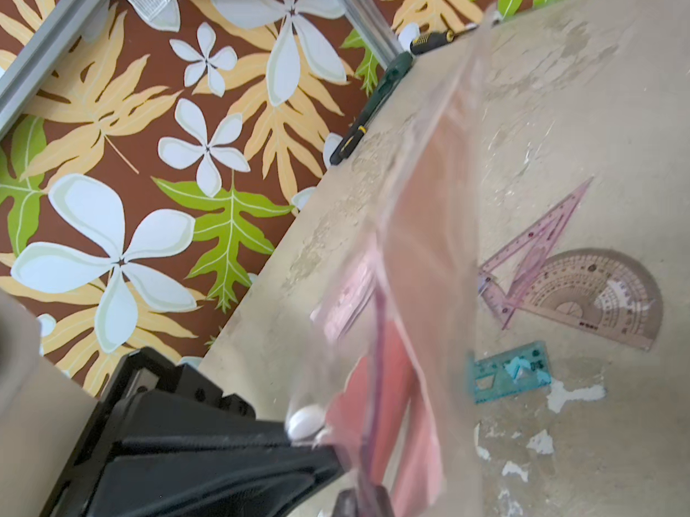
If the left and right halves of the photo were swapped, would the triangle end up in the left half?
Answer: yes
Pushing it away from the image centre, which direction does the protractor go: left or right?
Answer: right
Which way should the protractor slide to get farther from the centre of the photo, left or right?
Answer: right
